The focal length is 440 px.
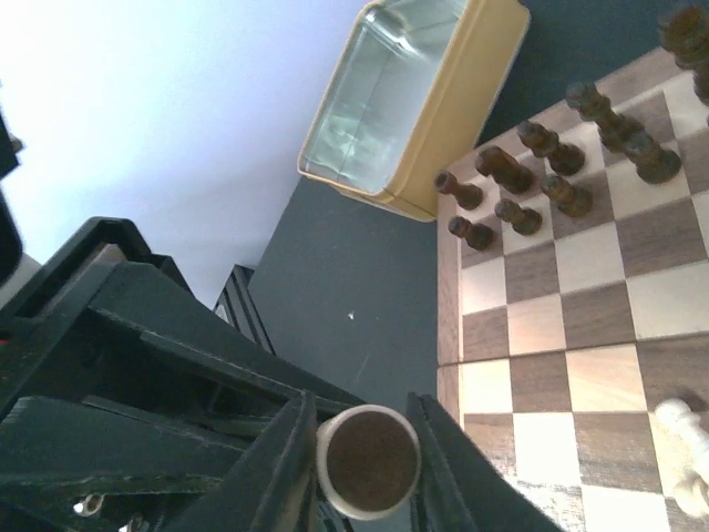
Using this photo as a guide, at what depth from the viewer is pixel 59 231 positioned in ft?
1.866

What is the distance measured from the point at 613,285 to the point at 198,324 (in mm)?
180

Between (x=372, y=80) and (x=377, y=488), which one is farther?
(x=372, y=80)

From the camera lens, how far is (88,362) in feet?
0.365

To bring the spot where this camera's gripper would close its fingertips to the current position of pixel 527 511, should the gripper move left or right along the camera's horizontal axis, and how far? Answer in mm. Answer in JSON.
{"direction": "right", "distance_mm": 18}

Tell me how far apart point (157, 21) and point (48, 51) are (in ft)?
0.408

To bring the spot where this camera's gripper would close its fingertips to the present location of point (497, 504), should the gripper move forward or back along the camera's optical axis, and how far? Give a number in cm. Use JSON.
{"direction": "back", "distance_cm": 4.3}

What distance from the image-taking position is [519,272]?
9.42 inches

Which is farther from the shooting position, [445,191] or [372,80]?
[372,80]

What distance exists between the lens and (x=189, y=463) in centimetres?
9.4

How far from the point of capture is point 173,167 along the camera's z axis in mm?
589

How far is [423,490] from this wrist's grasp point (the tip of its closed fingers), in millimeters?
21

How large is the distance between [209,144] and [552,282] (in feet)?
1.658

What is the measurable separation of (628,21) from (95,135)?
1.833 feet

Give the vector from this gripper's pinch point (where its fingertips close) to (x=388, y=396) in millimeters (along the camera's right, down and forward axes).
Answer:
(26, 64, 233)

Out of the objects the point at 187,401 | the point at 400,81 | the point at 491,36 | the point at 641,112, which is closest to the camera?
the point at 187,401

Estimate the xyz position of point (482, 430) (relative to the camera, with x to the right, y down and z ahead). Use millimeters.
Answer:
(70, 87, 229)

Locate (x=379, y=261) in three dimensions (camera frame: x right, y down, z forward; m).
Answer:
(0.026, -0.006, 0.388)

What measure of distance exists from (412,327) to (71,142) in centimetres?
48.2

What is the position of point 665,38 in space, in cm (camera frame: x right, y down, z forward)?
(11.9, -8.6, 16.2)

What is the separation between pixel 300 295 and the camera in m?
0.488

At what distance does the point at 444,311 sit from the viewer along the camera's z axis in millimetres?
274

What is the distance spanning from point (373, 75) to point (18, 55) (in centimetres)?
39.3

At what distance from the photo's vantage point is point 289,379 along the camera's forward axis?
0.361ft

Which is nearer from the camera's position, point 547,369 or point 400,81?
point 547,369

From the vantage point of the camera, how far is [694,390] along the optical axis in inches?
6.38

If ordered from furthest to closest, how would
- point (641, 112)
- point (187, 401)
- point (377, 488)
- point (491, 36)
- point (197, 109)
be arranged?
point (197, 109) → point (491, 36) → point (641, 112) → point (187, 401) → point (377, 488)
